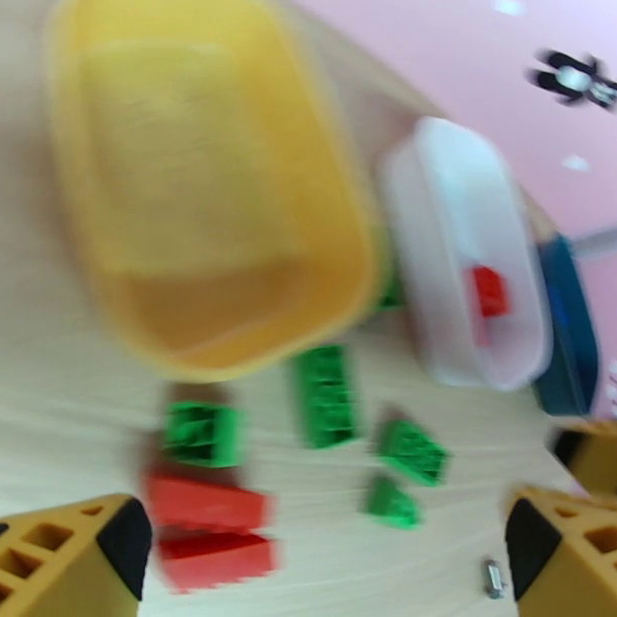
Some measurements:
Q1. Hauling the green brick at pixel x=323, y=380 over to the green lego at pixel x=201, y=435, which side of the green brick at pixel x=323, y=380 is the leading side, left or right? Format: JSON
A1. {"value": "left"}

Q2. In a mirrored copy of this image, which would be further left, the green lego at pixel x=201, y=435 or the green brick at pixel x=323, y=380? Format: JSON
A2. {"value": "the green brick"}

